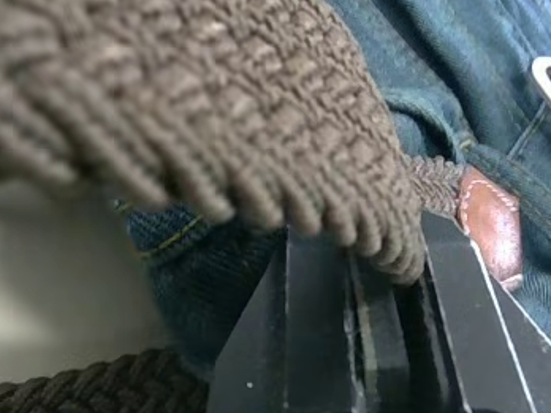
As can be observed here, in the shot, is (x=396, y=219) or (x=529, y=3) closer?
(x=396, y=219)

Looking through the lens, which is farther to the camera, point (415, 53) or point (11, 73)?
point (415, 53)

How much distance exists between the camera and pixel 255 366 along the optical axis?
0.06 meters

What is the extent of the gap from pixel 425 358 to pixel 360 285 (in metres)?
0.01

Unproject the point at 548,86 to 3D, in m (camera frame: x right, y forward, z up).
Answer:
(0.095, 0.212, 0.042)

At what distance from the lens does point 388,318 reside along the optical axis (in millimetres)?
66

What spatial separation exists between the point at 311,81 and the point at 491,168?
122 mm

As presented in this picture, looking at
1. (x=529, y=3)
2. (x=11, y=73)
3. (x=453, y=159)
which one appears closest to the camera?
(x=11, y=73)

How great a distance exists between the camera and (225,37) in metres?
0.06

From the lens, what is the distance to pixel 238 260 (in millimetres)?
97

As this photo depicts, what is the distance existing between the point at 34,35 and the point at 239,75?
1.9 centimetres

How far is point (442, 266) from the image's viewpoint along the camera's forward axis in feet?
0.23

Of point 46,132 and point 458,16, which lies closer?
point 46,132

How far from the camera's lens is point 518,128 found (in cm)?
20.6

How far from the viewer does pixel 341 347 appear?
0.204ft

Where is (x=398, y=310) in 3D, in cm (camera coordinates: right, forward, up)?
(1.4, 7.1, -1.2)

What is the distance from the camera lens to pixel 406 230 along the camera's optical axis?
65 millimetres

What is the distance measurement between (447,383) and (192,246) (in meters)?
0.05

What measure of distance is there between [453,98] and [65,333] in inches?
5.48

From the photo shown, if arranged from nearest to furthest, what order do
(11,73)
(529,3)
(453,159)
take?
1. (11,73)
2. (453,159)
3. (529,3)

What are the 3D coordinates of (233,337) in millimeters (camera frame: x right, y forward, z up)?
(-5, 68, -14)

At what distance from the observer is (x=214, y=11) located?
6.4 centimetres
